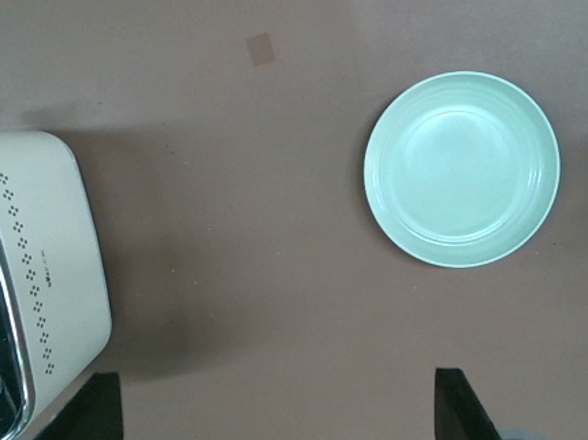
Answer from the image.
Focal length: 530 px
Horizontally, the gripper falls on this side of the pale green plate at (x=461, y=156) in the photo: left
The vertical direction in the image that takes the gripper away from the pale green plate at (x=461, y=156) is down.
